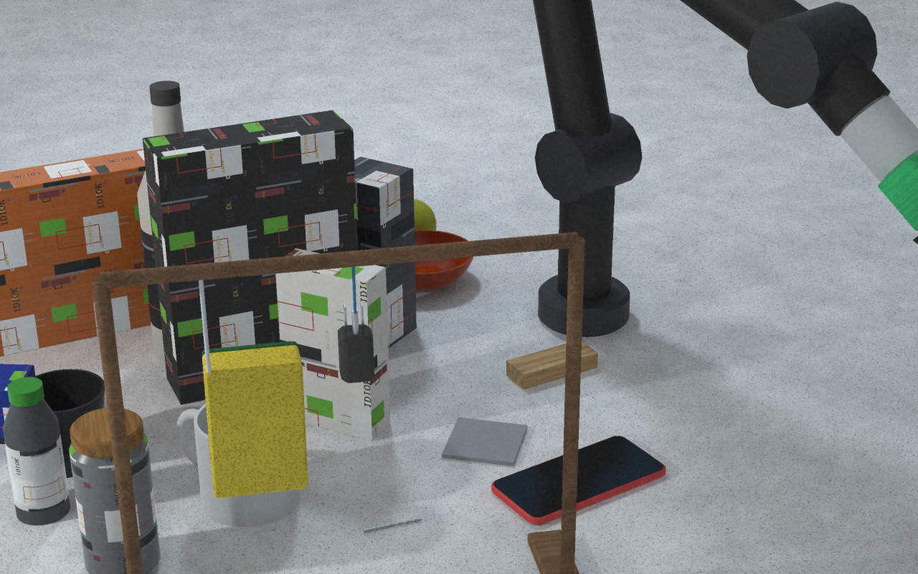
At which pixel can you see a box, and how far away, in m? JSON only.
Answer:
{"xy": [242, 218], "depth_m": 1.532}

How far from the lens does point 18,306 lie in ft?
5.48

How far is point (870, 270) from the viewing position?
73.50 inches

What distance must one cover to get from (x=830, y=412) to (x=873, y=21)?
1.42m

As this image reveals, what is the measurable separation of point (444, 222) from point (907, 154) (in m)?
0.78

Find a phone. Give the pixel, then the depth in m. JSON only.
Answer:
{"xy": [596, 479], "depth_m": 1.446}

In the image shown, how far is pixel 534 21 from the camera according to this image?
110.52 inches

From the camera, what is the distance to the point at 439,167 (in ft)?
7.13

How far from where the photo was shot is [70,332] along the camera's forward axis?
67.33 inches

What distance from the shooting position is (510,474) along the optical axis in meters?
1.46

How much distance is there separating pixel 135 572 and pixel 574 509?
13.80 inches

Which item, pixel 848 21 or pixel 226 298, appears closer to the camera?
pixel 848 21

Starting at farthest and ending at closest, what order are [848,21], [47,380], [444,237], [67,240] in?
[444,237] > [67,240] > [47,380] > [848,21]

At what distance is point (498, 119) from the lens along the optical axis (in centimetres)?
234.8

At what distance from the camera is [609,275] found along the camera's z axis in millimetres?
1723

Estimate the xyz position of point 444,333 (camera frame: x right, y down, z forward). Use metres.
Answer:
(-0.016, 0.051, 1.728)

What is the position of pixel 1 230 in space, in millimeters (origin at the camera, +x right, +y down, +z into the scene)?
(-479, -59, 1629)

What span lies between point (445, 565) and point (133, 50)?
1.57 metres

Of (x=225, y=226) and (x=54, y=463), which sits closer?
(x=54, y=463)
